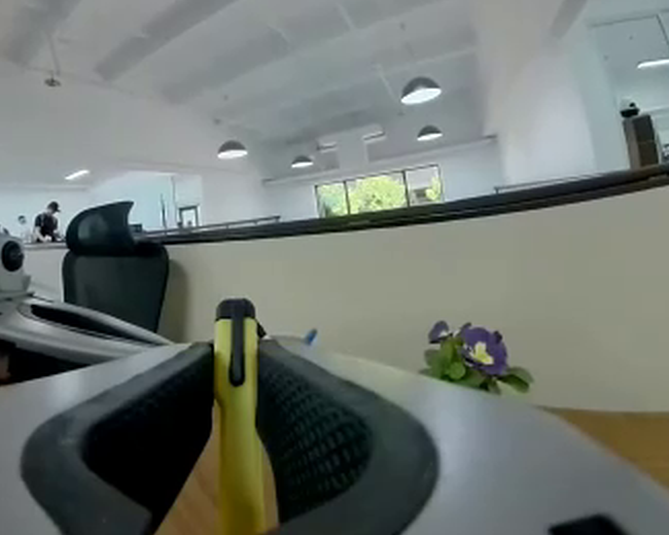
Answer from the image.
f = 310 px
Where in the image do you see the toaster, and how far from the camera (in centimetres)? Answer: not in view
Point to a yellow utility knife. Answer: (245, 459)
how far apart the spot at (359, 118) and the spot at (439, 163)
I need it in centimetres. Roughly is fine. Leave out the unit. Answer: 176
